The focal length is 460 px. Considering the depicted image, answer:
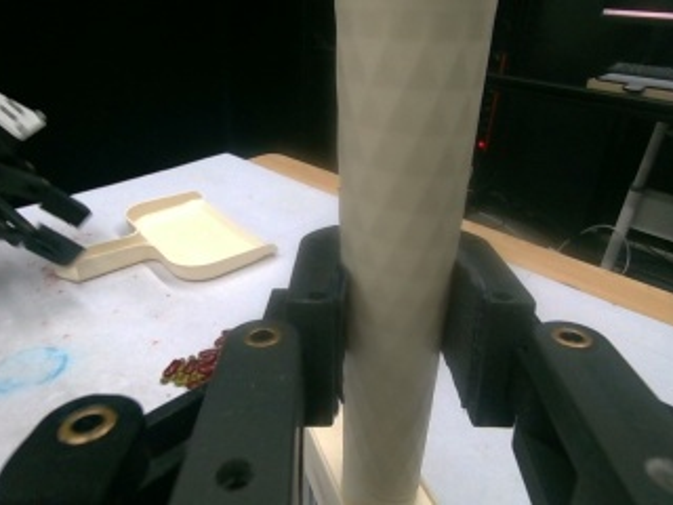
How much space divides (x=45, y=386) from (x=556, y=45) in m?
1.946

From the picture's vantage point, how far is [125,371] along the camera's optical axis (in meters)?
0.335

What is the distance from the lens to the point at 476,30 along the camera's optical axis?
0.064 metres

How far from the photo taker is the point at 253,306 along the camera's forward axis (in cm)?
40.5

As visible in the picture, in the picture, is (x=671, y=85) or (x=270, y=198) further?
(x=671, y=85)

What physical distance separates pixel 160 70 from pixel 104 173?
0.318m

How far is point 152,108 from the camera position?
1.263m

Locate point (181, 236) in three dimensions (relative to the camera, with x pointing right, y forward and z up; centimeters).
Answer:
(-16.9, 50.8, 1.7)

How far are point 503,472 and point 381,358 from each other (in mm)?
228

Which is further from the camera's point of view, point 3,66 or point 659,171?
point 659,171

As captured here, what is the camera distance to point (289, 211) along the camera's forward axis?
57.3cm

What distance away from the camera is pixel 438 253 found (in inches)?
3.15

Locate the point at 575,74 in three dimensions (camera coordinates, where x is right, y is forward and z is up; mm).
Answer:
(901, 1684, 671)

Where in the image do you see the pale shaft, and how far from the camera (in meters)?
(409, 211), 0.075 meters

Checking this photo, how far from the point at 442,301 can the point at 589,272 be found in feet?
1.583

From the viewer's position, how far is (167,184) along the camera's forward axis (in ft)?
2.089

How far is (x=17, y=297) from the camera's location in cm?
40.4

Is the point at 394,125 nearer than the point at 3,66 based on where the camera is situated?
Yes
